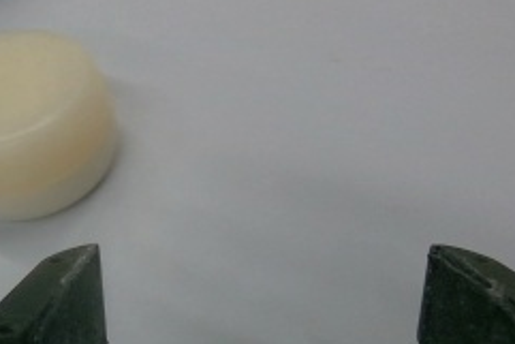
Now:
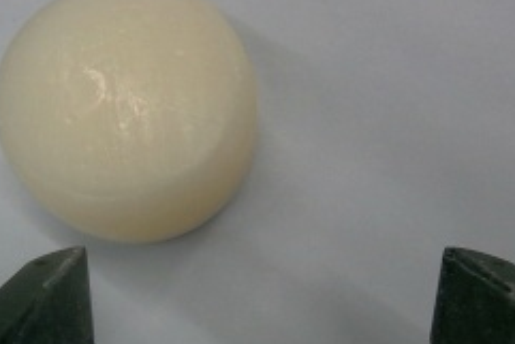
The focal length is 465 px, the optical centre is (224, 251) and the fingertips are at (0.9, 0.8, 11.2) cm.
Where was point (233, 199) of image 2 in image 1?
[106, 186]
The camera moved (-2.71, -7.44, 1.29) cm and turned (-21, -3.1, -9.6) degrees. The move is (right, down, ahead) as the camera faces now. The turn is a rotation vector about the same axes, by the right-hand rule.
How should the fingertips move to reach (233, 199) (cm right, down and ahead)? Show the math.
Match in image 1: (106, 186)
Lens distortion: small
Corrected for the turn = (106, 186) rotated by (21, 3.1, 9.6) degrees = (148, -24)
Disparity in y = -24 - 199 = -223 px
Pixels from centre = -24 - 251 = -275 px
Depth = (focal length * move down - pixels from centre * move ahead) / disparity = (465 * (-7.44) - (-275) * 1.29) / (-223) = (-3459.6 - (-354.75)) / (-223) = -3104.85 / (-223) = 13.9 cm
Right of the camera = (x - centre x) * depth / focal length = (233 - 224) * 13.9 / 465 = 0.3 cm
Down from the camera = (y - centre y) * depth / focal length = (199 - 251) * 13.9 / 465 = -1.6 cm
From the fingertips = (right, down, depth) - fingertips = (0.3, -1.6, 13.9) - (0.9, 0.8, 11.2) = (-0.6, -2.4, 2.7) cm
Is that point where the fingertips would close? no
